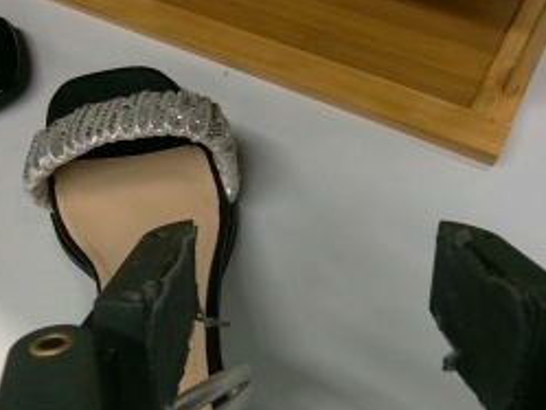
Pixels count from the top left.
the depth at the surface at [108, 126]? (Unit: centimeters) 19.9
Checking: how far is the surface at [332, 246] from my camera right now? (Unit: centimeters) 21.7
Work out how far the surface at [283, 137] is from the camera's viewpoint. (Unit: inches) 9.7
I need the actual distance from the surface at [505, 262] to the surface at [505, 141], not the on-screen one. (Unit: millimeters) 164
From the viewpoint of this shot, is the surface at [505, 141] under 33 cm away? Yes
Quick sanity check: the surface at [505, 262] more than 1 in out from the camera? Yes
